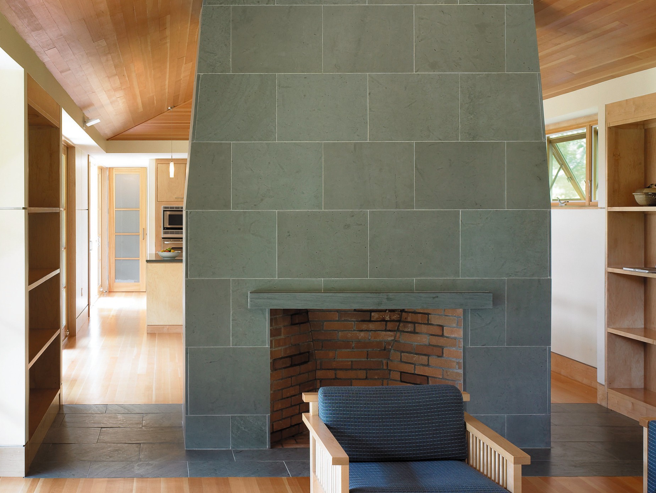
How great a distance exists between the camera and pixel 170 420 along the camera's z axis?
5073 millimetres

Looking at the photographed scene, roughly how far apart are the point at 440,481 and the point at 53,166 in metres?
3.75

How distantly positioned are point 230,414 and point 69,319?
15.3ft

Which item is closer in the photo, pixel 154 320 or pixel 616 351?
pixel 616 351

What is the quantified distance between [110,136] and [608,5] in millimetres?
7477

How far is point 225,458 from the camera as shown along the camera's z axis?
4315 millimetres

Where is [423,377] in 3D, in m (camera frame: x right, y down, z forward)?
(0.65, 0.88, 4.80)

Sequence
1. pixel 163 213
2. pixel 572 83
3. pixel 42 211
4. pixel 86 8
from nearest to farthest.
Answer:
1. pixel 86 8
2. pixel 42 211
3. pixel 572 83
4. pixel 163 213

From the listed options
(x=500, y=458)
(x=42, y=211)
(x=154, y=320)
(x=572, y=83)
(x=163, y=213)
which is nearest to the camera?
(x=500, y=458)

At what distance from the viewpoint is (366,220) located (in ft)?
14.6

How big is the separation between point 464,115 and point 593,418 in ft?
8.08

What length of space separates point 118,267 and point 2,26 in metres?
9.56

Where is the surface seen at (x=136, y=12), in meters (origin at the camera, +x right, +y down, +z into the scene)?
(-1.18, -1.44, 4.36)

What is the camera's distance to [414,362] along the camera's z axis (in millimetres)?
4853

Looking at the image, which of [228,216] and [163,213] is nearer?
[228,216]

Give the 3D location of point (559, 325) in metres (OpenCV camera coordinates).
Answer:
(2.19, 0.75, 6.69)

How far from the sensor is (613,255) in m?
5.56

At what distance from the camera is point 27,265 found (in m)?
4.00

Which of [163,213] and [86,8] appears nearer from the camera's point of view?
[86,8]

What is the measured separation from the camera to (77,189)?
8776mm

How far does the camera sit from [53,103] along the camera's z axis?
195 inches

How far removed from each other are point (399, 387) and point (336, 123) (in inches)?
72.9

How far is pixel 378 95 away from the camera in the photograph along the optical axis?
14.6 ft
